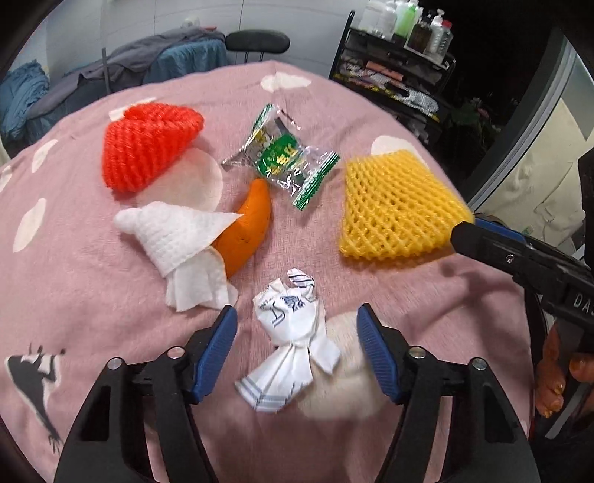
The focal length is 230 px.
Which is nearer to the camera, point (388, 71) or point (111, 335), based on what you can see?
point (111, 335)

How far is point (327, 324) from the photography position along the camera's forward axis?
13.2 cm

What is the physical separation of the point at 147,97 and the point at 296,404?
358 millimetres

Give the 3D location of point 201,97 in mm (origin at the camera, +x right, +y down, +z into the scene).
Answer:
(-106, -167, 194)

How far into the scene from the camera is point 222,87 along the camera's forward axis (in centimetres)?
21.0

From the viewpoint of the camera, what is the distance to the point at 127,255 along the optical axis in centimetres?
11.7

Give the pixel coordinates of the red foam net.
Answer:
(148, 145)

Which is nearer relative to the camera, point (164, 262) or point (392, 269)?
point (164, 262)

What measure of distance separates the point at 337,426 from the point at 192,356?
75 millimetres

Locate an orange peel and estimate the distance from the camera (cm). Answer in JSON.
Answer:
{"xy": [248, 227], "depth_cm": 14.6}

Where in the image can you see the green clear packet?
(286, 160)

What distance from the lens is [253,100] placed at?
0.195 metres

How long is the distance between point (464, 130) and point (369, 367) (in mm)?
2212

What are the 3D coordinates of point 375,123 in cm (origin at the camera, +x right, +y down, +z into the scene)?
(8.1, -13.2, 20.3)

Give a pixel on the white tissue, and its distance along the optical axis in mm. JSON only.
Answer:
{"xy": [178, 238], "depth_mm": 113}

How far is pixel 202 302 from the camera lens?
0.123 metres

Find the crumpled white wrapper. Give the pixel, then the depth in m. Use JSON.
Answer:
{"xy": [293, 334], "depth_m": 0.112}

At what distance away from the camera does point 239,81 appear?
0.221 m

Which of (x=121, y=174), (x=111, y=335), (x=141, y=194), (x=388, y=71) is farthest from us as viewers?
(x=388, y=71)

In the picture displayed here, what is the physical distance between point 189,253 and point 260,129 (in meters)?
0.110

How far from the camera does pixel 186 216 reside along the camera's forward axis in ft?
0.395

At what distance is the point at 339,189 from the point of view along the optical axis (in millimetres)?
176
